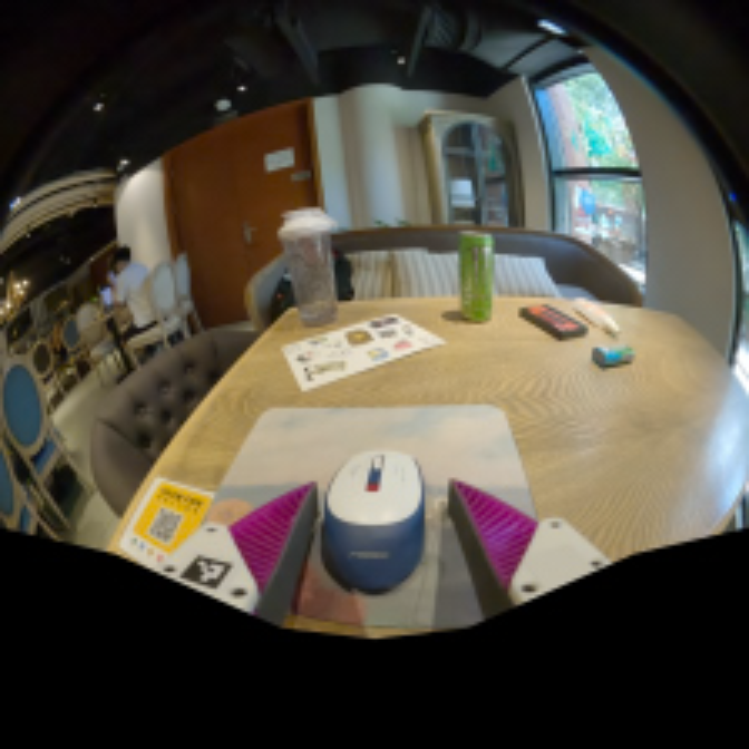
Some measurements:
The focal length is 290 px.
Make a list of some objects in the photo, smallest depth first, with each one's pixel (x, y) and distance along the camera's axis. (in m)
blue and white computer mouse: [372, 533]; 0.145 m
yellow QR code card: [168, 513]; 0.196 m
mouse pad: [285, 449]; 0.266 m
small blue cylinder: [603, 356]; 0.316 m
green can: [476, 252]; 0.417 m
white sticker sheet: [336, 356]; 0.426 m
clear plastic cup: [305, 232]; 0.437 m
striped cushion: [416, 272]; 1.232 m
striped cushion: [369, 272]; 1.366 m
glass door cabinet: [473, 165]; 2.087 m
white sticker sheet: [282, 158]; 2.340 m
brown wooden door: [225, 208]; 2.543 m

